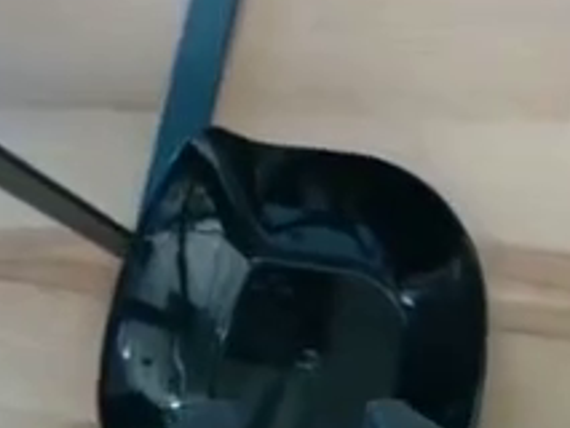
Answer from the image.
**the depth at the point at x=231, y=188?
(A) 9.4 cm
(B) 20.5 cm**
B

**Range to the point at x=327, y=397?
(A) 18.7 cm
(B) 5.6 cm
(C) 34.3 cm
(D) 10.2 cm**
A

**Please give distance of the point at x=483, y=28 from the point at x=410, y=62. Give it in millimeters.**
19 mm

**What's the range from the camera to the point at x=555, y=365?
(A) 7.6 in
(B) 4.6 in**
A

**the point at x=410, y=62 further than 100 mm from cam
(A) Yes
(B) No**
A

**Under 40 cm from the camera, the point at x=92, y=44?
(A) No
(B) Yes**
B

